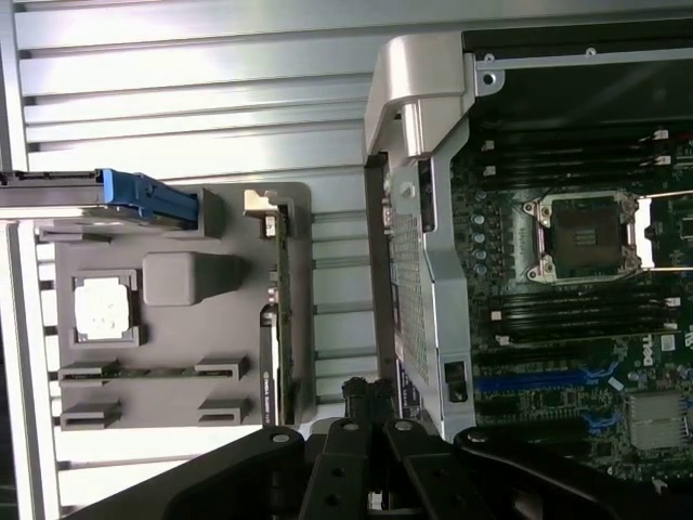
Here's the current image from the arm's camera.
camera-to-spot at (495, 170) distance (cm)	35
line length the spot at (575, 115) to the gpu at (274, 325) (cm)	27
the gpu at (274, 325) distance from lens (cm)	29
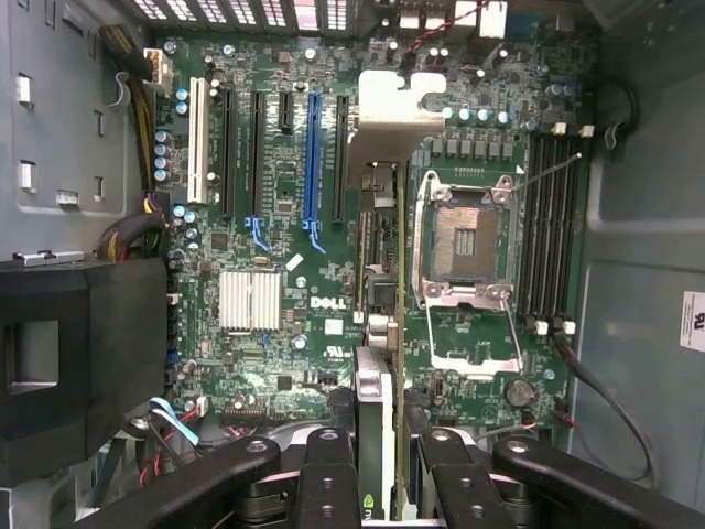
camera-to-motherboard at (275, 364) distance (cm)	33
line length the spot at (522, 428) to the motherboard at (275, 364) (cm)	19
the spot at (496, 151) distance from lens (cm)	32
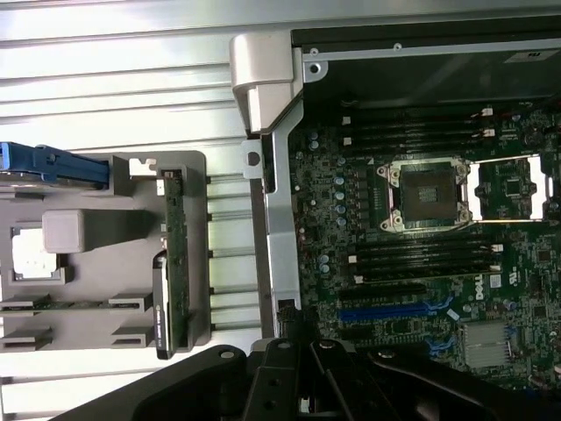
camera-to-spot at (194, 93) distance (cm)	37
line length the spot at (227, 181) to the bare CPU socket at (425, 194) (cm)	21
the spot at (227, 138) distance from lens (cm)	37
